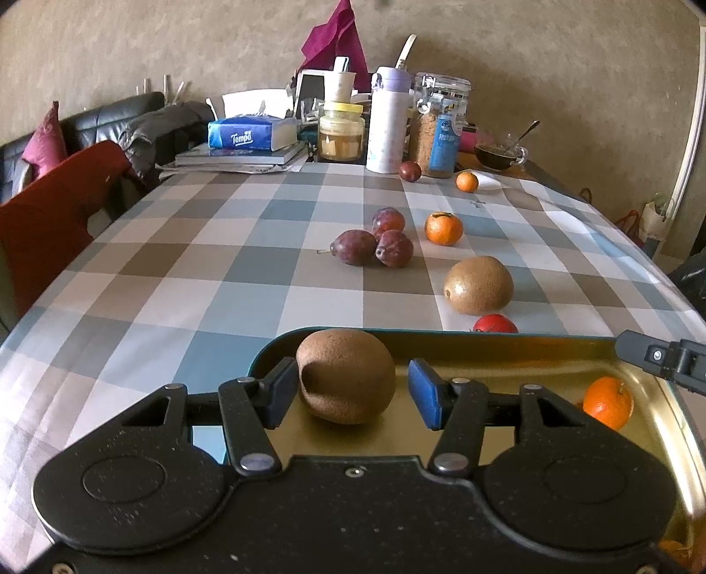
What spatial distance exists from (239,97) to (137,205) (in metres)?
0.328

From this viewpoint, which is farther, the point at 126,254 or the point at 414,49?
the point at 414,49

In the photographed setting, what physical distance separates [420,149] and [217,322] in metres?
0.464

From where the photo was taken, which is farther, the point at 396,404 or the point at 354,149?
the point at 354,149

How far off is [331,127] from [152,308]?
46.7 centimetres

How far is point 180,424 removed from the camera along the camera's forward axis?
0.069 metres

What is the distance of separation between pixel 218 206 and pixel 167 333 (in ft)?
0.784

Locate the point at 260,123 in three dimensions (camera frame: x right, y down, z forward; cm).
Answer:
(-18.0, -30.9, 54.9)

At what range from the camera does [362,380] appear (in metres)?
0.164

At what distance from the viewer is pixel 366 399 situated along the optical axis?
163 mm

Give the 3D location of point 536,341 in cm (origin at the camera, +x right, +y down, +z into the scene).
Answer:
(12.7, 3.8, 20.5)

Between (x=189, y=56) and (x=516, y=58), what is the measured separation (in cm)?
173.7

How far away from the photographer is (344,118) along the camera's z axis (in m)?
0.555

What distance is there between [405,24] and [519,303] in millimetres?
1594

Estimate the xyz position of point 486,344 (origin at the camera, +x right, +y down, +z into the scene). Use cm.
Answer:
(8.8, 3.8, 20.6)

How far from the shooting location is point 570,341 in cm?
20.5

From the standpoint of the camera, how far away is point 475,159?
0.656 m

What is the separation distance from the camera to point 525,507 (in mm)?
43

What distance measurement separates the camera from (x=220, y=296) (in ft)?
0.875

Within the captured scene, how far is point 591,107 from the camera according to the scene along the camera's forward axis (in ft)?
4.382

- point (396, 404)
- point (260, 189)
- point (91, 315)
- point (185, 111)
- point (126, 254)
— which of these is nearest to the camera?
point (396, 404)

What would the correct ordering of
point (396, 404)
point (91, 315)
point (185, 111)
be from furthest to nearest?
point (185, 111) → point (91, 315) → point (396, 404)

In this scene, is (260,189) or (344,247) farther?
(260,189)
